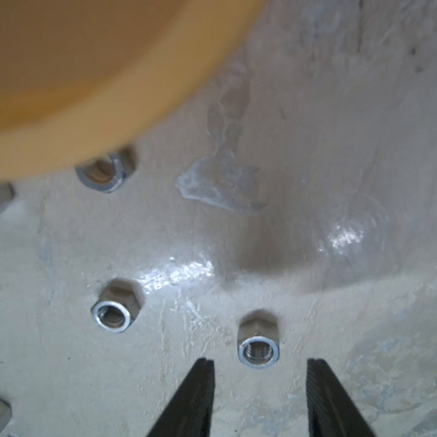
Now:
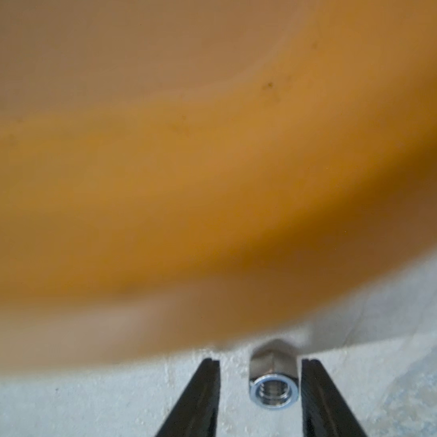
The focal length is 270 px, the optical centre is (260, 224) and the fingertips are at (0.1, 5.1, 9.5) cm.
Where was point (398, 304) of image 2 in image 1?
[353, 280]
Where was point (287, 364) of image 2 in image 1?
[270, 331]
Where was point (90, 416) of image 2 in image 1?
[97, 382]
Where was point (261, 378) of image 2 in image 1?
[247, 339]
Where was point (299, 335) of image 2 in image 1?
[277, 305]
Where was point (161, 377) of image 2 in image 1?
[158, 346]
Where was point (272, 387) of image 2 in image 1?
[257, 350]
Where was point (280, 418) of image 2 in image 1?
[260, 382]
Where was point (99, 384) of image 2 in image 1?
[105, 352]
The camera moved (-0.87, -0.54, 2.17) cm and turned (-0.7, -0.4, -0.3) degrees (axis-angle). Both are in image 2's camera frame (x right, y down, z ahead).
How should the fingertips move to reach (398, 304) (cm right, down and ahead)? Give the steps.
Match in image 1: (353, 280)
Lens distortion: small
Corrected for the turn = (353, 280) rotated by (0.7, 0.4, 0.3) degrees = (355, 277)
Parallax in x = 355 − 398 = -43 px
Pixels from centre = 355 − 260 = 95 px
Depth = (focal length × move right − pixels from centre × move ahead) / parallax = (270 × (-0.87) − 95 × 2.17) / (-43) = (-234.9 − 206.15) / (-43) = -441.05 / (-43) = 10.3 cm
Right of the camera ≈ 5.3 cm
Down from the camera ≈ 2.9 cm
Offset = (right, down, depth) − fingertips = (5.3, 2.9, 10.3) − (0.1, 5.1, 9.5) = (5.2, -2.2, 0.8) cm
Between the fingers? no
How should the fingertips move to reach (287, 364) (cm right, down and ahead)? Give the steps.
Match in image 1: (270, 331)
Lens distortion: small
Corrected for the turn = (270, 331) rotated by (0.7, 0.4, 0.3) degrees = (271, 327)
Parallax in y = 327 − 364 = -37 px
Pixels from centre = 327 − 224 = 103 px
Depth = (focal length × move down − pixels from centre × move ahead) / parallax = (270 × (-0.54) − 103 × 2.17) / (-37) = (-145.8 − 223.51) / (-37) = -369.31 / (-37) = 10.0 cm
Right of the camera ≈ 1.0 cm
Down from the camera ≈ 4.9 cm
Offset = (right, down, depth) − fingertips = (1.0, 4.9, 10.0) − (0.1, 5.1, 9.5) = (0.9, -0.2, 0.5) cm
Between the fingers? maybe
